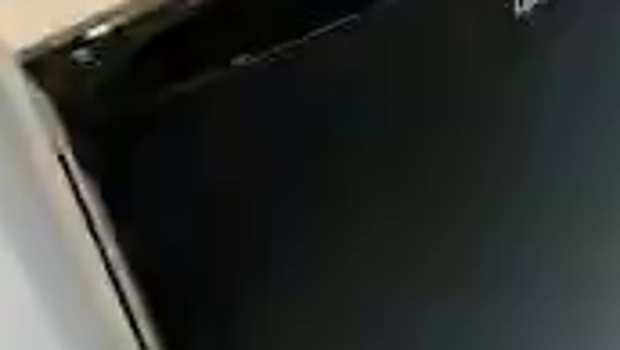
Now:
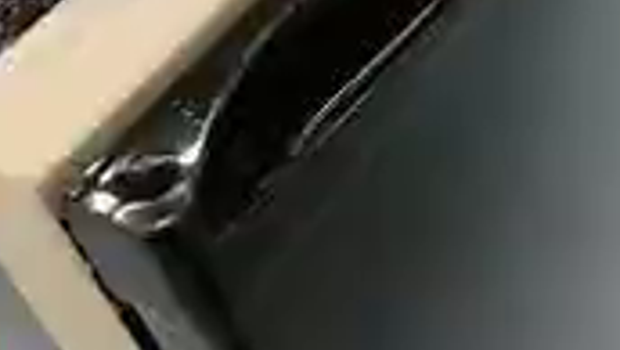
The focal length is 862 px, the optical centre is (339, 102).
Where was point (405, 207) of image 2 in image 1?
[280, 150]
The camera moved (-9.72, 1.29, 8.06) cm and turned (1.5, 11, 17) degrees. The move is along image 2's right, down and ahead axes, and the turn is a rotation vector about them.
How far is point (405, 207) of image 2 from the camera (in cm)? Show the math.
Match in image 1: (280, 150)
Lens distortion: small
With the camera's turn undone = (280, 150) rotated by (-1.5, -11, -17) degrees = (132, 215)
Shift in x = 132 - 405 = -273 px
Pixels from centre = 132 - 339 = -207 px
Depth = (focal length × move right - pixels from centre × move ahead) / shift = (862 × (-9.72) - (-207) × 8.06) / (-273) = (-8378.64 - (-1668.42)) / (-273) = -6710.22 / (-273) = 24.6 cm
